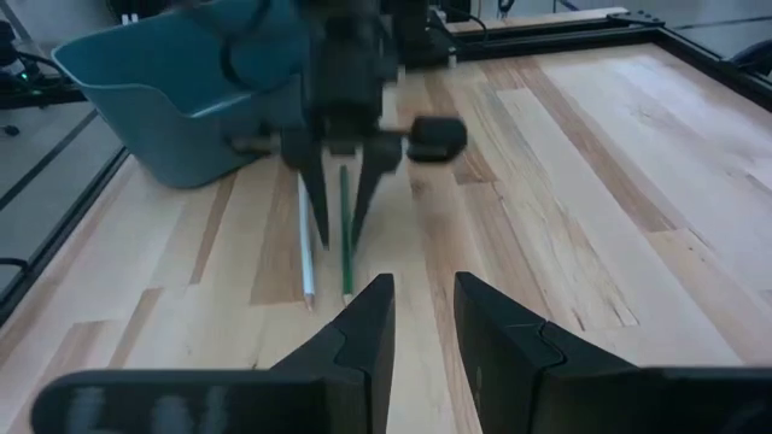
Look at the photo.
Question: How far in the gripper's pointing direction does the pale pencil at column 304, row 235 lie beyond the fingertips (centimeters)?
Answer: About 21 cm

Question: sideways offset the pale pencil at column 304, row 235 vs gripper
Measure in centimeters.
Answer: Left: 8 cm

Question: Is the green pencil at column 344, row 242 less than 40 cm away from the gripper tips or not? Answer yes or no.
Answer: Yes

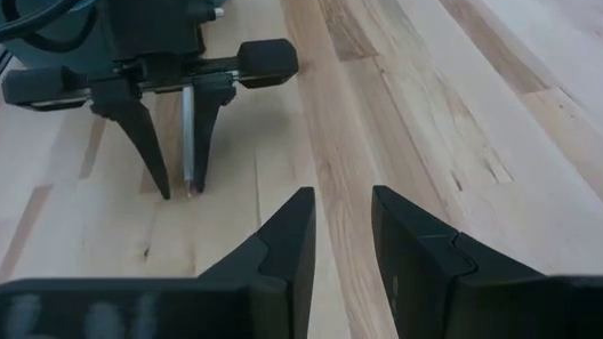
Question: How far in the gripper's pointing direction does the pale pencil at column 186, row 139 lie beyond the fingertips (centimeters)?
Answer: About 16 cm

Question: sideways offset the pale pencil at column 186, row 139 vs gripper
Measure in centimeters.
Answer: Left: 10 cm

